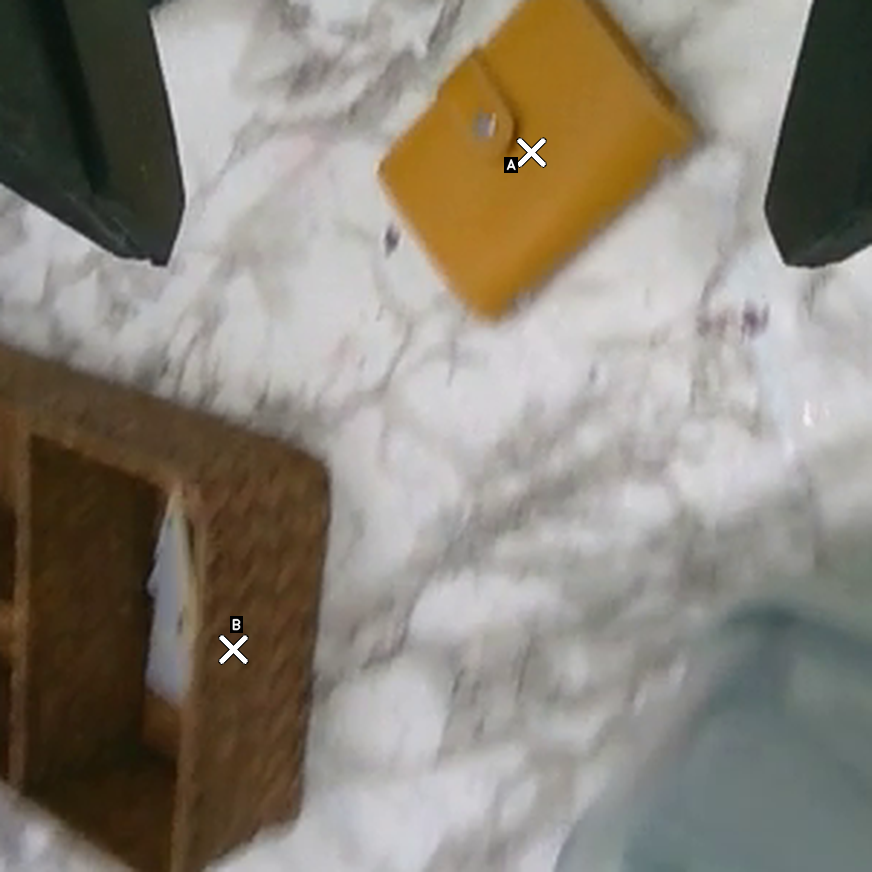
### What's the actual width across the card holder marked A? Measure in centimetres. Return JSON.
{"estimate_cm": 10.4}

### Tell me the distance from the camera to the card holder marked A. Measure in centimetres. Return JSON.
{"estimate_cm": 39.5}

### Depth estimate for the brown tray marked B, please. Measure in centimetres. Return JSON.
{"estimate_cm": 46.5}

